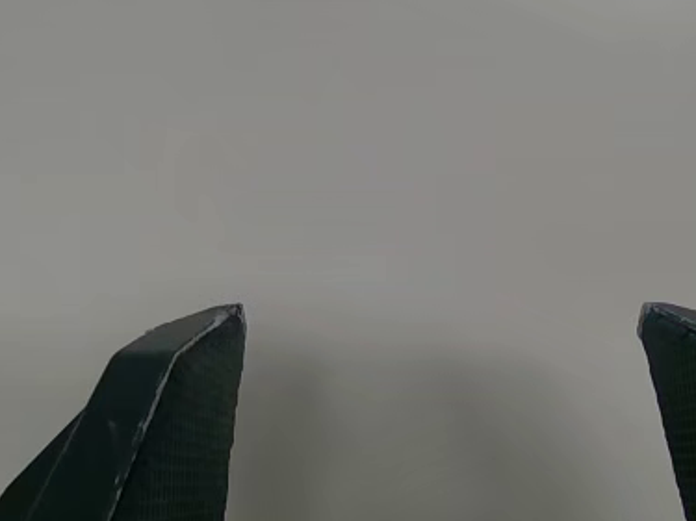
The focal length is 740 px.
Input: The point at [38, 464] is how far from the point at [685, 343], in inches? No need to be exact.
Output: 3 inches.
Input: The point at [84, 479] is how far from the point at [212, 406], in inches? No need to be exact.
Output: 1 inch.
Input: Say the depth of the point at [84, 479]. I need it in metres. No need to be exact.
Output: 0.06 metres.
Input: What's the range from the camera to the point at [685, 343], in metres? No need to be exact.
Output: 0.09 metres.
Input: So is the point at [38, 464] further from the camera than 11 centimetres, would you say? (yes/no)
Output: No.
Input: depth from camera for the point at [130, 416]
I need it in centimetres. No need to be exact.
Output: 7 centimetres.
